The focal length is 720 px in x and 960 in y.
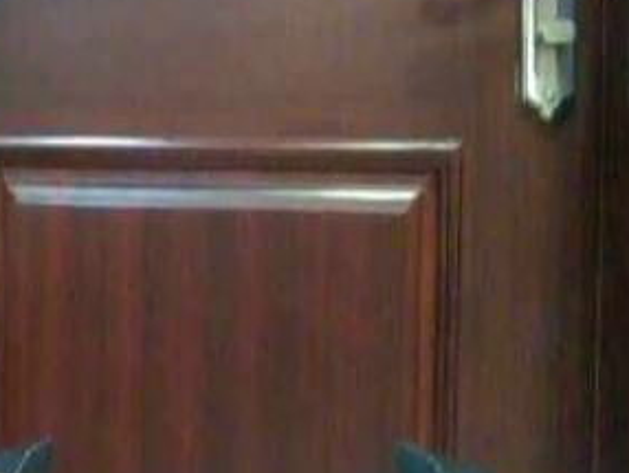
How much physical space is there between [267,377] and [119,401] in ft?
0.449

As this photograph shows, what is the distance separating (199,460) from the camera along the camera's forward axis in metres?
0.645

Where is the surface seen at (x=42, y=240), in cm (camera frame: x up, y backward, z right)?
(-0.3, -63.2, -25.2)

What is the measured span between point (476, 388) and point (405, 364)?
0.062 meters

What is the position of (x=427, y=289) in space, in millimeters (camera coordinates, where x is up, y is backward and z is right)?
(-35, -654, 97)

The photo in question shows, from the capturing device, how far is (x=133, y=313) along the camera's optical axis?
639mm

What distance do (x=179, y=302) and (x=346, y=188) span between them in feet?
0.554

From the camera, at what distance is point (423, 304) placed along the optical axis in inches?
25.76

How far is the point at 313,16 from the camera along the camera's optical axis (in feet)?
2.115

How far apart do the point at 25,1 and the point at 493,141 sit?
0.434m

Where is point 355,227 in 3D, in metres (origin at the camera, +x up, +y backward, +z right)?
(0.006, -0.650, 0.034)

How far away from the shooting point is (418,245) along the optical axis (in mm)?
653

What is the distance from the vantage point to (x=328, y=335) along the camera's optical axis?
2.133 ft

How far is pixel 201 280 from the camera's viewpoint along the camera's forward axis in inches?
25.29

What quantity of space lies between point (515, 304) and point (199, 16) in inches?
13.30

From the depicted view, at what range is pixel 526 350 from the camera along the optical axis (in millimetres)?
658

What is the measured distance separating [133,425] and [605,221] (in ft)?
1.411

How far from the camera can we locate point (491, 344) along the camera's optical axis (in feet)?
2.156
